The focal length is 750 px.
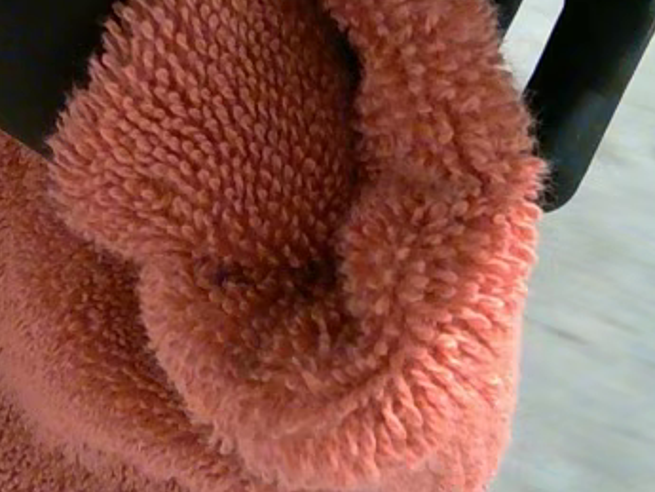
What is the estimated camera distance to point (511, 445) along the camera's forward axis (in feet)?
1.608

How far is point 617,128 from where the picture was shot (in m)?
0.539

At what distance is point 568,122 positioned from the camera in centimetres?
12.9

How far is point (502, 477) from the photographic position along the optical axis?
486 millimetres

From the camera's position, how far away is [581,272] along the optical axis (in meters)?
0.516
